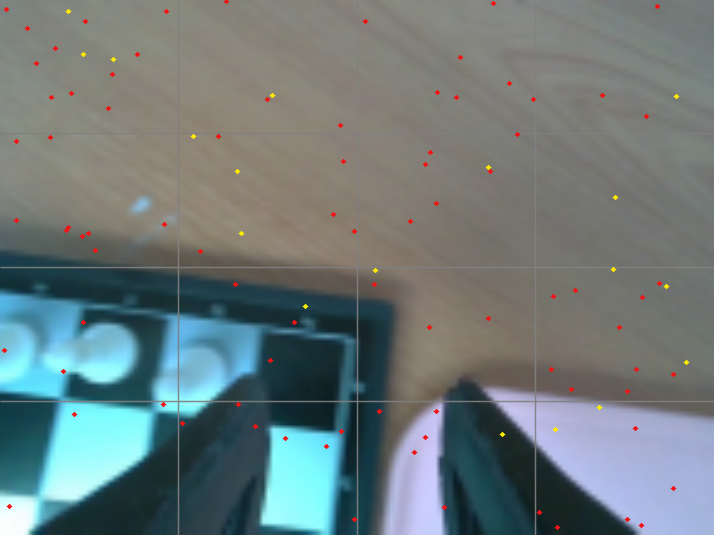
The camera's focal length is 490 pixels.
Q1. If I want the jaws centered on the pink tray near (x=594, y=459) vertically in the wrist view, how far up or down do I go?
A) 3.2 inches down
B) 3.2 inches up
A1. A)

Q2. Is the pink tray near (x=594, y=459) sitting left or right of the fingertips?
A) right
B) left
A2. A)

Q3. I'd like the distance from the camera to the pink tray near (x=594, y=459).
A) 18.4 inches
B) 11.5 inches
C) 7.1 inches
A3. C)

